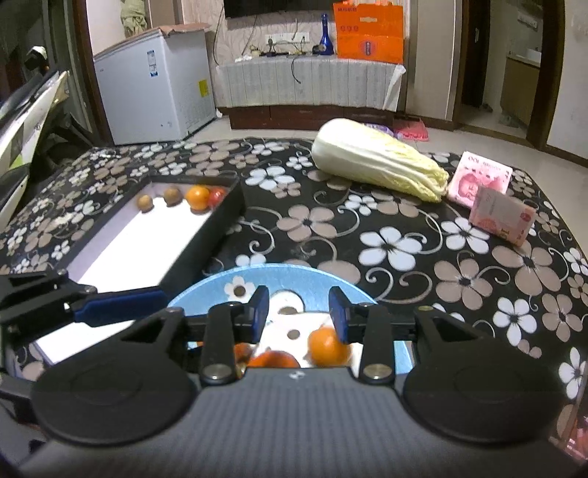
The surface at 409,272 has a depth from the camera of 27 cm.
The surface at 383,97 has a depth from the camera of 150 cm.
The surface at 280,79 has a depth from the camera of 158 cm.
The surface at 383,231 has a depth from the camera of 32 cm.
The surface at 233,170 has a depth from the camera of 46 cm.
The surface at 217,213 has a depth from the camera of 29 cm.
